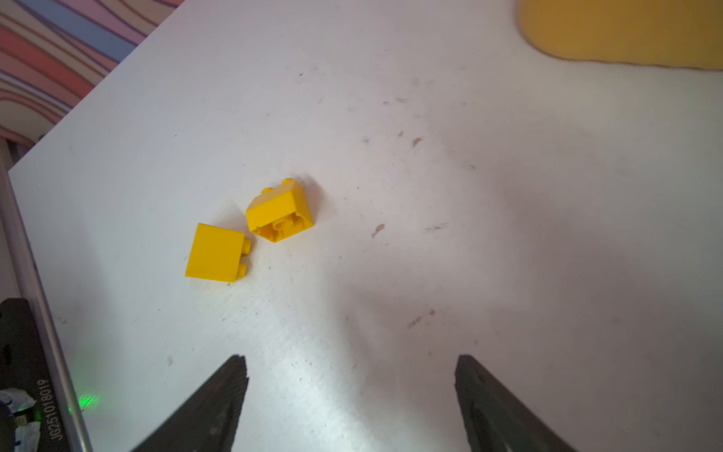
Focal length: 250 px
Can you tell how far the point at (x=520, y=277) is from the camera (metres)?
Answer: 0.142 metres
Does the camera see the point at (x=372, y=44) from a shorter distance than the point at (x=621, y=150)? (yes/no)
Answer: No
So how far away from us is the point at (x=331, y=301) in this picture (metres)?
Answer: 0.161 metres
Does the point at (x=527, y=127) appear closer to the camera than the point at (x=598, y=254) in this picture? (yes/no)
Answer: No
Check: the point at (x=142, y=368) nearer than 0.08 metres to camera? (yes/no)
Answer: No
